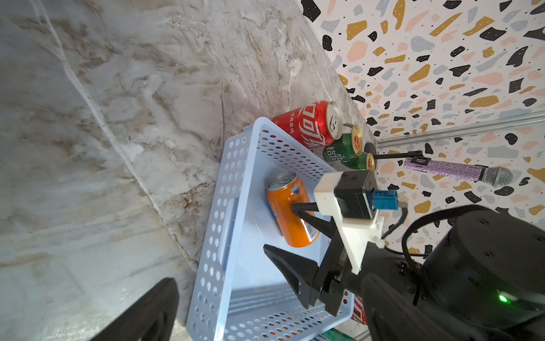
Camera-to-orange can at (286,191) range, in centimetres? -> 28.8 centimeters
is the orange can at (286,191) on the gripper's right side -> Yes
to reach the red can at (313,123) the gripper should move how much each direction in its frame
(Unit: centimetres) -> Right 6.4 centimeters; up 2.8 centimeters; forward 21.6 centimeters
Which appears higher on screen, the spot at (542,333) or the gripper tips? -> The gripper tips
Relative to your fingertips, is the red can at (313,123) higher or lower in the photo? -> Higher
